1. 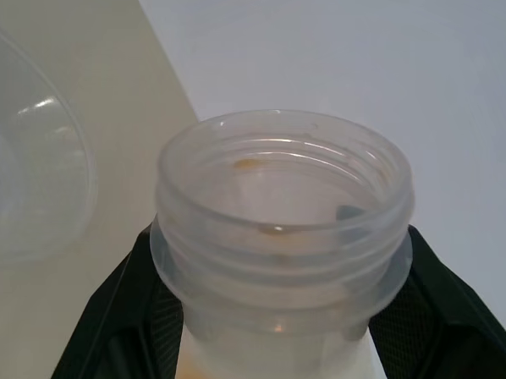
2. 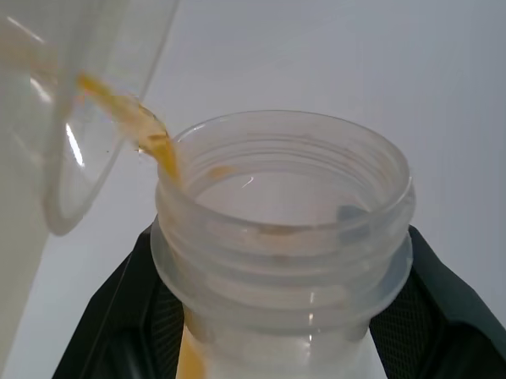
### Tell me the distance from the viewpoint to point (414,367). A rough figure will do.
7 cm.

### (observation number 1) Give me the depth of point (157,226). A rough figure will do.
7 cm.

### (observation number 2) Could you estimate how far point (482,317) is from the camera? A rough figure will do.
6 cm.

